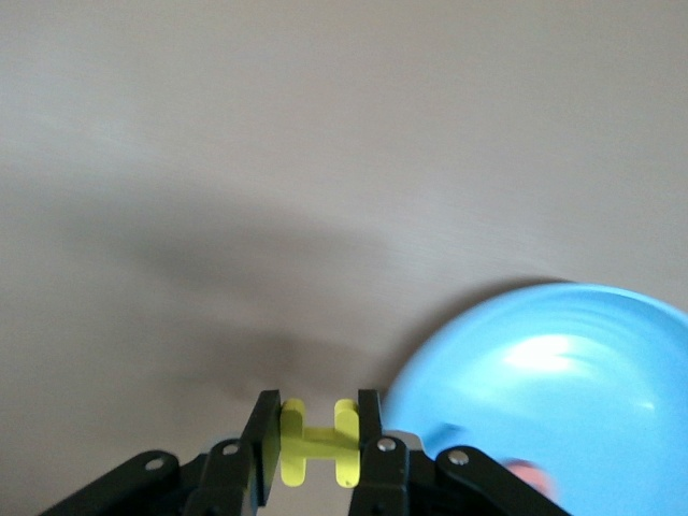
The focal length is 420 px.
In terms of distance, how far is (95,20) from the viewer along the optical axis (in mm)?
220

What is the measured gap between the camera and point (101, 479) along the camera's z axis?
0.102 metres

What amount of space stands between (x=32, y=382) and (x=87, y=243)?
0.266 feet

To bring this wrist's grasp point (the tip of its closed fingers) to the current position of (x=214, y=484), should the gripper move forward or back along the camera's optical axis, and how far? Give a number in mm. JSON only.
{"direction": "back", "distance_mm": 68}

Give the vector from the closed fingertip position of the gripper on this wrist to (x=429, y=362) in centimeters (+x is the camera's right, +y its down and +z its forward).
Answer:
(5.2, -0.9, 4.1)

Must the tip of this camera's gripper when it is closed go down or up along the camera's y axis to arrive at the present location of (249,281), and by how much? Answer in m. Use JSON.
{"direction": "up", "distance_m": 0.048}

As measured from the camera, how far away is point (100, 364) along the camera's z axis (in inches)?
8.82

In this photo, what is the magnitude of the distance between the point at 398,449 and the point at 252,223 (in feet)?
0.483

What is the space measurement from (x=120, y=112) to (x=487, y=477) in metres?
0.237

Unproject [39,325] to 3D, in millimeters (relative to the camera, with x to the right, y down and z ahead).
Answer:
(-166, 35, 223)

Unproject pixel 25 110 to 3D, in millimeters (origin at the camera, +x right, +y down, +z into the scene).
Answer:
(-172, -80, 220)

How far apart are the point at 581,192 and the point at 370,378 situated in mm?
155

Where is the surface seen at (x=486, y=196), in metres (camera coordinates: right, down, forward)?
(0.077, -0.035, 0.228)

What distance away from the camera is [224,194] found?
22.4cm

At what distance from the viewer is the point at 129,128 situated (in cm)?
22.2

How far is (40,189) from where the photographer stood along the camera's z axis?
22.1 cm

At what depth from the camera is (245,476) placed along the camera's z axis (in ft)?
0.336

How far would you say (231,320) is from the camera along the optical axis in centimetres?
22.6

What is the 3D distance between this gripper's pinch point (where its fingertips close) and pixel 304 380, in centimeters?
6.5

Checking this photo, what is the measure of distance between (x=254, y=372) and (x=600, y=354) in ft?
0.624

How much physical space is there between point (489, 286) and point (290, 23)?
0.588ft

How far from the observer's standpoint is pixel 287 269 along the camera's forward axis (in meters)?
0.226
